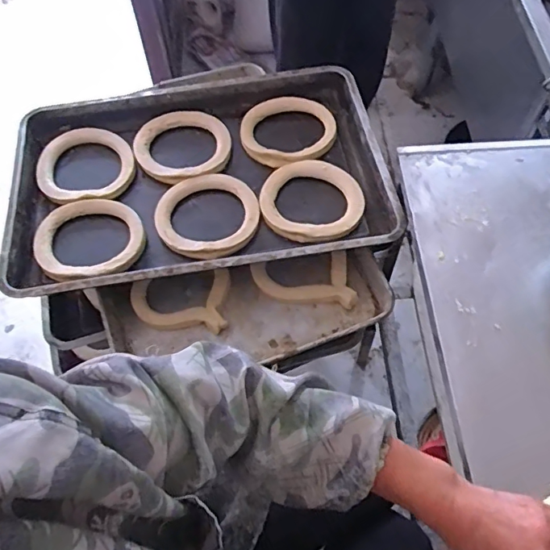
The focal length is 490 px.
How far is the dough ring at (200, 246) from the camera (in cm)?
81.2
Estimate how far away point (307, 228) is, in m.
0.80
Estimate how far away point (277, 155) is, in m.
0.88
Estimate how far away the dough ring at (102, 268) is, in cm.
78.8
